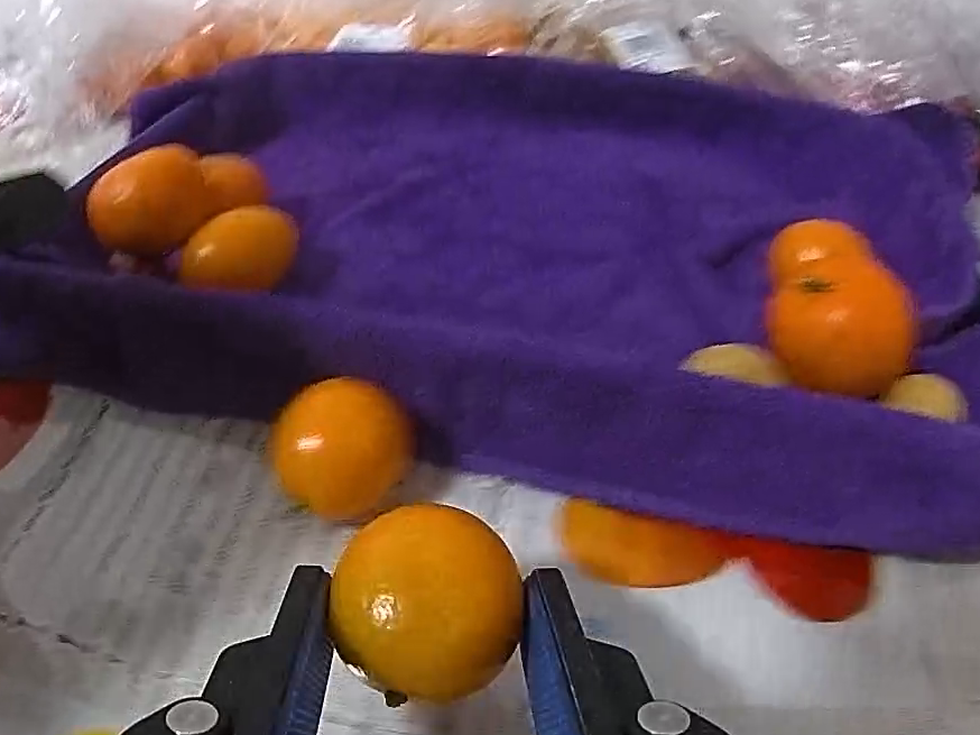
Distance (the orange at (x=426, y=614), the purple towel at (x=527, y=210)) (inches): 7
